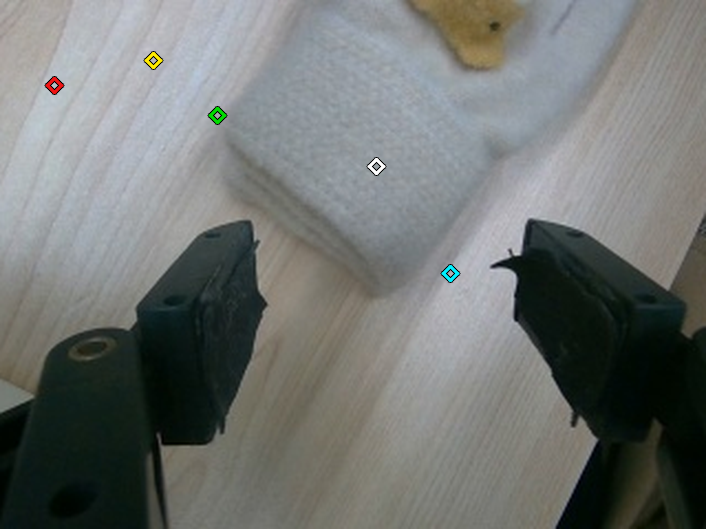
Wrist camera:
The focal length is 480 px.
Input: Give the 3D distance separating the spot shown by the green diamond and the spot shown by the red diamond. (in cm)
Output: 5.7cm
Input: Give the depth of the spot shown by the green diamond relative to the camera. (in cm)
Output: 17.3cm
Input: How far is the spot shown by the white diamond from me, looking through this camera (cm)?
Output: 15.4cm
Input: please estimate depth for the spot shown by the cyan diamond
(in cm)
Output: 17.9cm
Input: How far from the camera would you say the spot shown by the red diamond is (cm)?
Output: 16.7cm
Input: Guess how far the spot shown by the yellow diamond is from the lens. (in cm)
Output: 17.2cm
